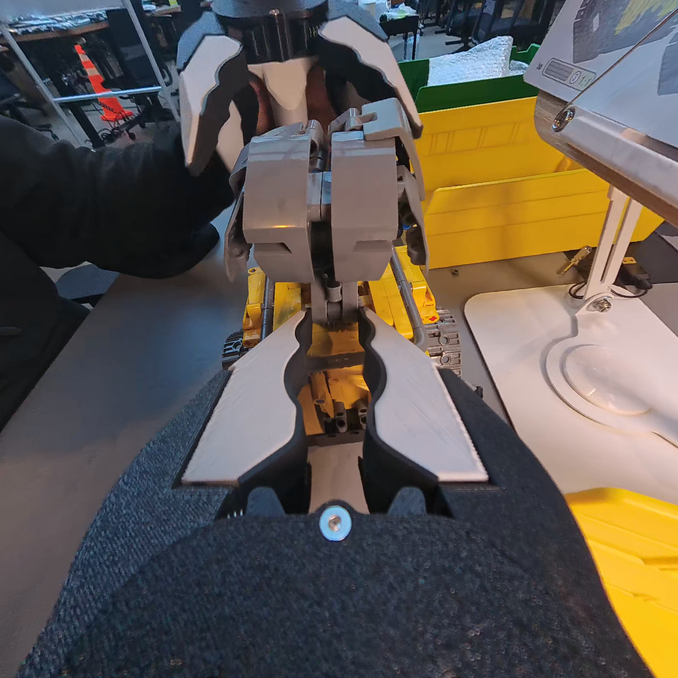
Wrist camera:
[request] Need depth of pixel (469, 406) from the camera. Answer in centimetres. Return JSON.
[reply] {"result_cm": 8.1}
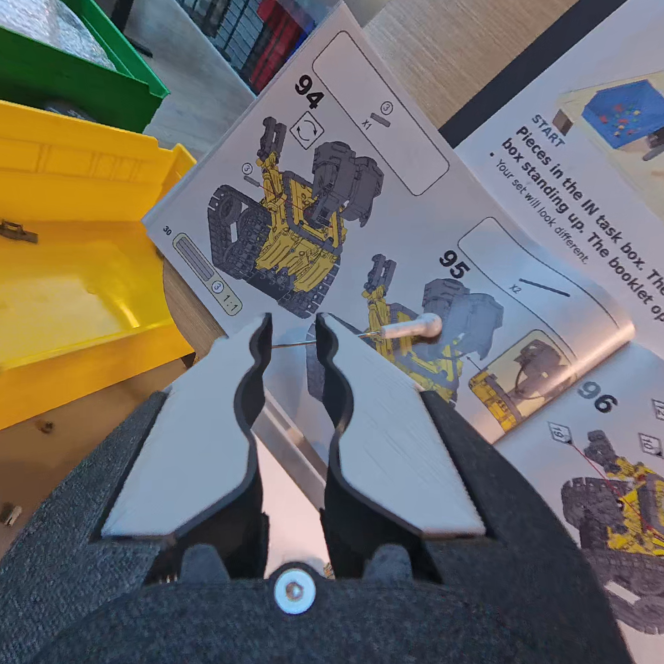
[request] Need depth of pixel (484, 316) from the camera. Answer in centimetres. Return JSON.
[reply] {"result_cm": 15.6}
